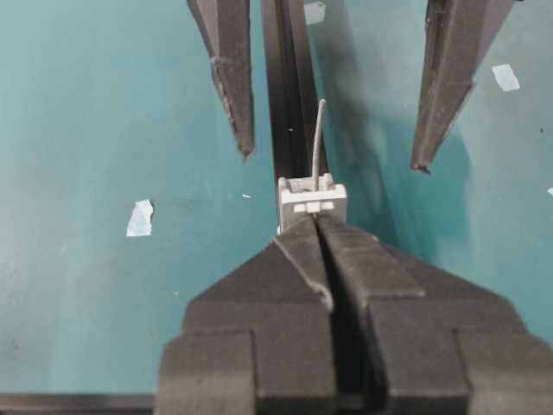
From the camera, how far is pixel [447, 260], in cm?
22.2 cm
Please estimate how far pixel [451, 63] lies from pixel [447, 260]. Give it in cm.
10.4 cm
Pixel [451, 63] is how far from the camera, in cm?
13.8 cm
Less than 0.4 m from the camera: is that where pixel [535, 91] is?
yes
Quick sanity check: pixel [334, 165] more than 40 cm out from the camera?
no
